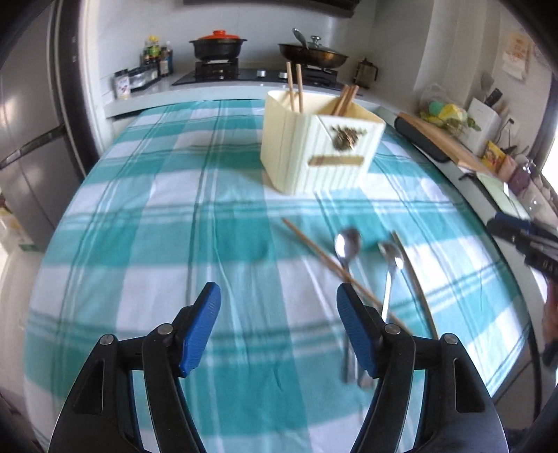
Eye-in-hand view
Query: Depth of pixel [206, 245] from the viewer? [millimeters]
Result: 236
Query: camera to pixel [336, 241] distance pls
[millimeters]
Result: 246
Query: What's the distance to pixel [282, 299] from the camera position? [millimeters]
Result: 205
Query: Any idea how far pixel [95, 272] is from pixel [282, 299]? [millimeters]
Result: 225
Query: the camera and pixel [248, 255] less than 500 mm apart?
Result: yep
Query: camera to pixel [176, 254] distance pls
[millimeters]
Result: 223
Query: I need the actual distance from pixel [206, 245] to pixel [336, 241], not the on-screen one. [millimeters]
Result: 149
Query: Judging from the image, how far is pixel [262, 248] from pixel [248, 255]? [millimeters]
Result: 18
